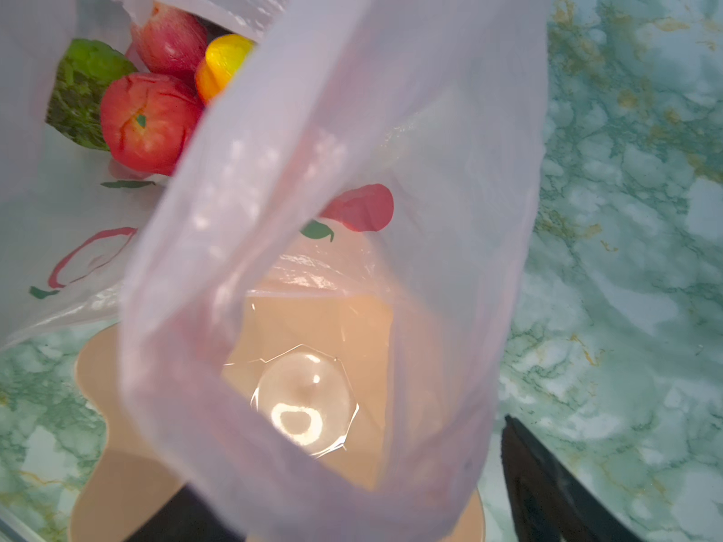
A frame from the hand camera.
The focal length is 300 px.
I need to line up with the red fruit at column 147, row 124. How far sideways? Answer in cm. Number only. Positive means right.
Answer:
-14.9
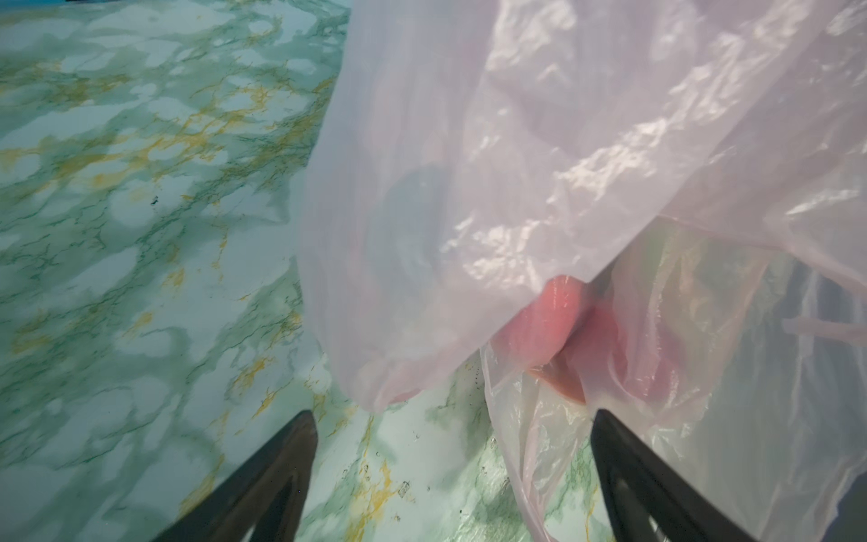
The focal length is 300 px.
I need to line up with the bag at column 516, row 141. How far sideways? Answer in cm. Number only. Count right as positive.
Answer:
1.3
